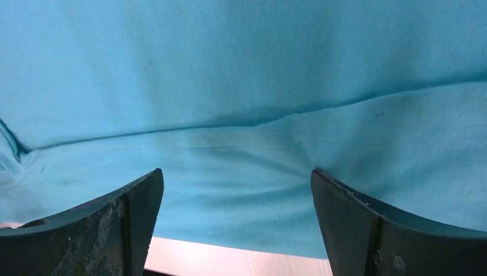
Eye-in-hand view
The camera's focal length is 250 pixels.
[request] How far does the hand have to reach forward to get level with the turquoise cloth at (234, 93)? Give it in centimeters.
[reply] 3.4 centimeters
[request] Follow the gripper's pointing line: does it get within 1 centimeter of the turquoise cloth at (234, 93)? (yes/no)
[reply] no
